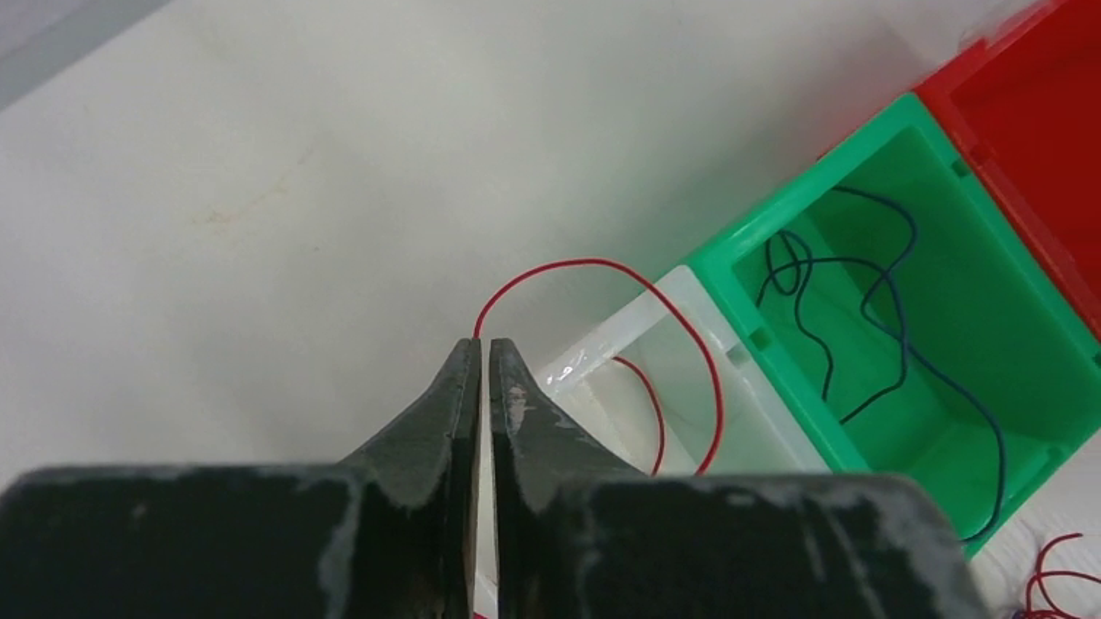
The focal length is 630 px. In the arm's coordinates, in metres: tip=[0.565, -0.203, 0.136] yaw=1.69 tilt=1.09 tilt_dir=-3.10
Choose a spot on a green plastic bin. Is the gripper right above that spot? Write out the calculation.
Green plastic bin: pixel (995, 328)
Spot straight below the gripper: (446, 373)
Error right in the picture ~ 0.220 m
Error up in the picture ~ 0.015 m
Picture right, in the arm's axes = (cos(yaw), sin(yaw)) = (cos(1.69), sin(1.69)) = (-0.119, 0.993)
Picture up, in the arm's axes = (-sin(yaw), cos(yaw)) = (-0.993, -0.119)
Move = error right * picture right + error up * picture up = 0.220 * (-0.119, 0.993) + 0.015 * (-0.993, -0.119) = (-0.041, 0.217) m
Target = tip + move = (0.565, -0.203) + (-0.041, 0.217) = (0.524, 0.014) m
Distance to move = sqrt((-0.041)**2 + 0.217**2) = 0.221 m
Lined up (within 0.02 m)? 0.221 >= 0.02, so no
